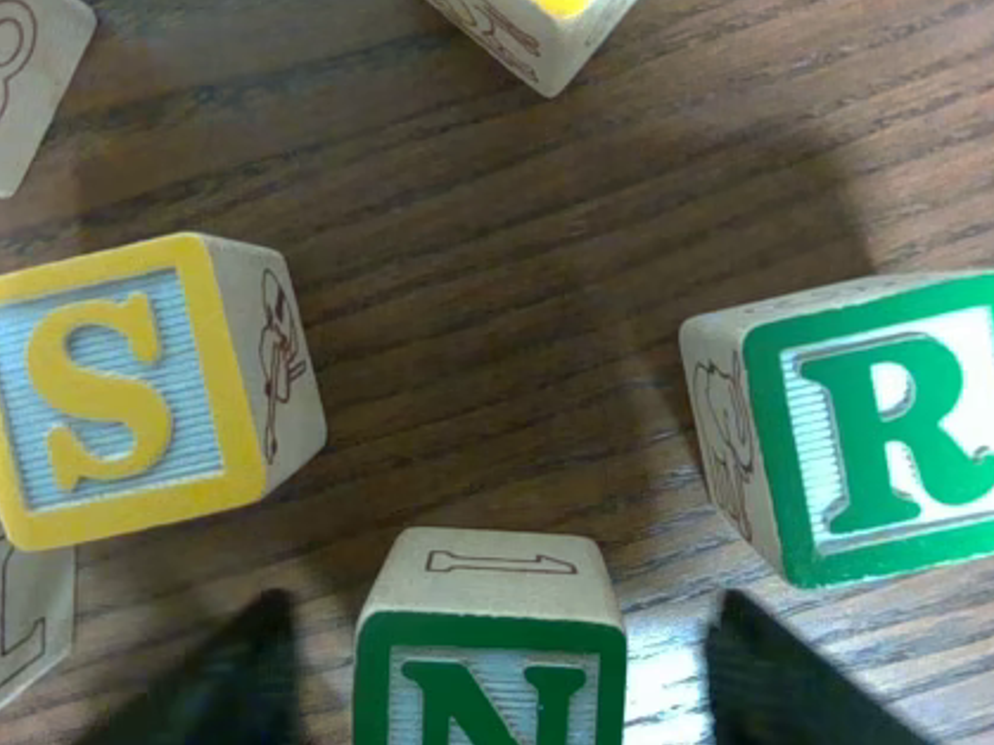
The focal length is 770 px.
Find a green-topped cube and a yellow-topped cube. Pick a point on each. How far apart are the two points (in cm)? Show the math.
Green-topped cube: pixel (864, 387), depth ≈ 8.0 cm
Yellow-topped cube: pixel (126, 347), depth ≈ 8.1 cm
Difference in the image plane ≈ 7.7 cm
Depth difference = 8.1 - 8.0 = 0.1 cm
Distance = √(difference in the image plane² + depth difference²) = √(7.7² + 0.1²) = 7.7 cm
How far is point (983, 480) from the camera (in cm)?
8.1
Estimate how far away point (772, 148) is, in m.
0.108
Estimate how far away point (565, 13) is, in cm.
7.9
